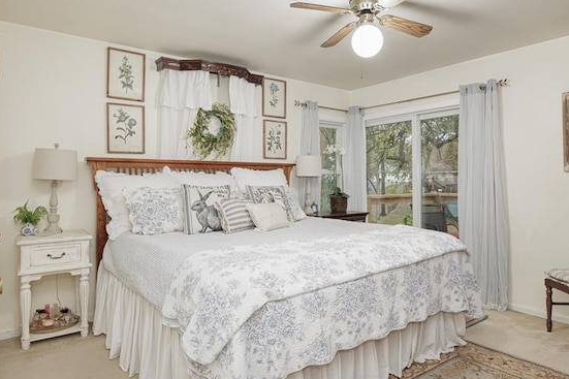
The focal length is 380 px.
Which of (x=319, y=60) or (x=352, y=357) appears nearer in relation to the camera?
(x=352, y=357)

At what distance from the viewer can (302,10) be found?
113 inches

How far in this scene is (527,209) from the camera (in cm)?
367

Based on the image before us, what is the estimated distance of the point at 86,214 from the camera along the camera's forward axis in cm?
337

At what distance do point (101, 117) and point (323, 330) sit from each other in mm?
2817

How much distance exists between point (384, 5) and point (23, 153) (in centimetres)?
296

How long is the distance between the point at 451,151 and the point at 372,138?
1.16 meters

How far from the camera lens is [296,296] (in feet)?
5.66

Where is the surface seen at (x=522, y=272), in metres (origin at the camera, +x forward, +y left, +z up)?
(3.70, -2.32, -0.81)

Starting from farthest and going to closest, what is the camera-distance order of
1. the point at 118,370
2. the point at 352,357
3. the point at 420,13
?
the point at 420,13 > the point at 118,370 > the point at 352,357

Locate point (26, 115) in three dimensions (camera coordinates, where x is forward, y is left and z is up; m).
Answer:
(3.13, 2.09, 0.60)

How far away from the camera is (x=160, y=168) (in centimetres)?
364

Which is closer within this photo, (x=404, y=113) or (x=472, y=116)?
(x=472, y=116)

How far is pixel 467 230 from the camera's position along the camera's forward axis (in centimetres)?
403

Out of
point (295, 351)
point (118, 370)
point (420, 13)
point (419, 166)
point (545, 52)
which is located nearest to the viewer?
point (295, 351)

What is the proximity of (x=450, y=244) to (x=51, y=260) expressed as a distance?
2902mm

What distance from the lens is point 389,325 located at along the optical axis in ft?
7.07

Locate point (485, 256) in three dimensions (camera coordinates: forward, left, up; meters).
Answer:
(3.83, -2.03, -0.68)

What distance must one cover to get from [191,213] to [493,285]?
3023mm

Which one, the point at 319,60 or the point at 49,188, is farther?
the point at 319,60

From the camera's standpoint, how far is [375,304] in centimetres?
207

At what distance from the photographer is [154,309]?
2.22m

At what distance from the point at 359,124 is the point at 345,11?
2.84 m
